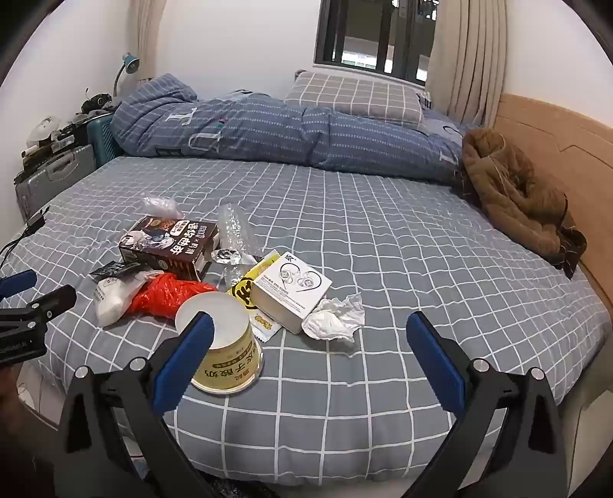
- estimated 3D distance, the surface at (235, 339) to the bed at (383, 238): 0.361 metres.
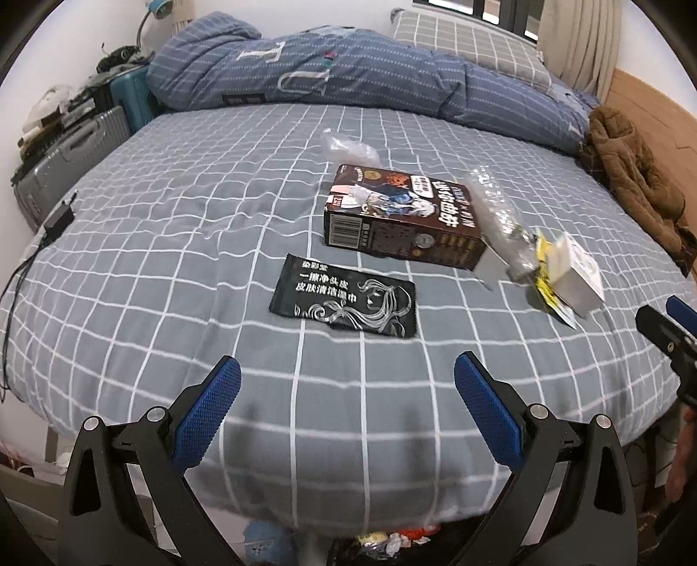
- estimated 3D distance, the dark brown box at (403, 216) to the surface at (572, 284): 0.195 metres.
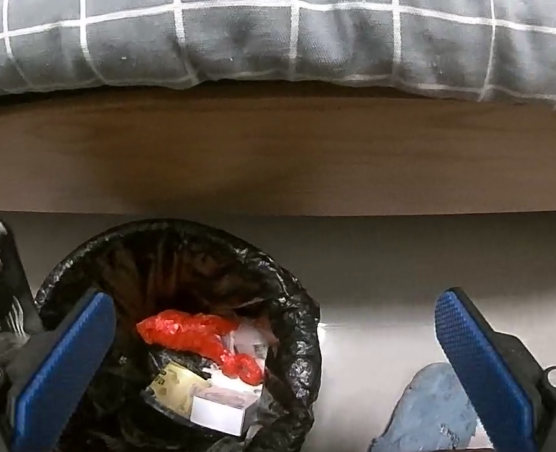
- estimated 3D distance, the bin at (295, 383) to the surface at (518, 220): 0.508 metres.
